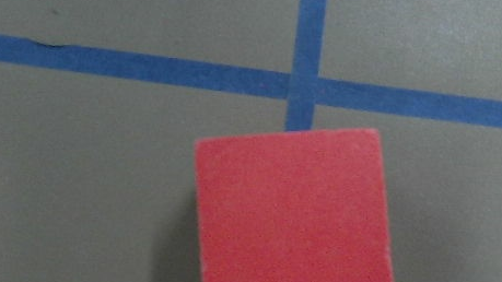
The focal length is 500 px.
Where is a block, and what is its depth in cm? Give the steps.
Location: (293, 231)
Edges: (200, 232), (387, 221)
Span in the image = sqrt((387 - 200)**2 + (232 - 221)**2) = 187 px
Physical span ~ 5.0 cm
Depth = focal length * physical span / span in the image = 500 * 5.0 / 187 = 13.4 cm
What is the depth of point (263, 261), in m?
0.134
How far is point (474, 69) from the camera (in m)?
0.187
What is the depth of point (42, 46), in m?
0.188
